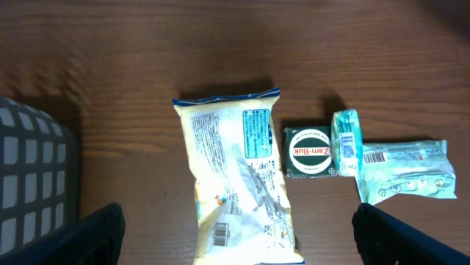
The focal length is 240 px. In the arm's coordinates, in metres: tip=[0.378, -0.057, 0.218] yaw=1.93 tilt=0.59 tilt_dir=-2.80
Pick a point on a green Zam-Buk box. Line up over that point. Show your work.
Green Zam-Buk box: pixel (309, 160)
Going straight down, the gripper lands at: (233, 183)
Error right in the picture ≈ 0.094 m
Error up in the picture ≈ 0.028 m
Picture right, in the arm's axes = (cos(yaw), sin(yaw)) = (cos(1.93), sin(1.93)) = (-0.352, 0.936)
Picture up, in the arm's axes = (-sin(yaw), cos(yaw)) = (-0.936, -0.352)
Move = error right * picture right + error up * picture up = 0.094 * (-0.352, 0.936) + 0.028 * (-0.936, -0.352) = (-0.059, 0.078) m
New position = tip + move = (0.378, -0.057) + (-0.059, 0.078) = (0.319, 0.021) m
Distance to move = sqrt((-0.059)^2 + 0.078^2) = 0.098 m
Lined up before moving (within 0.02 m)? 0.098 >= 0.02, so no
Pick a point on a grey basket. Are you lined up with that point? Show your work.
Grey basket: pixel (40, 157)
Going straight down, the gripper lands at: (233, 183)
Error right in the picture ≈ -0.193 m
Error up in the picture ≈ 0.024 m
Picture right, in the arm's axes = (cos(yaw), sin(yaw)) = (cos(1.93), sin(1.93)) = (-0.352, 0.936)
Picture up, in the arm's axes = (-sin(yaw), cos(yaw)) = (-0.936, -0.352)
Move = error right * picture right + error up * picture up = -0.193 * (-0.352, 0.936) + 0.024 * (-0.936, -0.352) = (0.045, -0.189) m
New position = tip + move = (0.378, -0.057) + (0.045, -0.189) = (0.423, -0.246) m
Distance to move = sqrt(0.045^2 + (-0.189)^2) = 0.194 m
Lined up (within 0.02 m)? 0.194 >= 0.02, so no
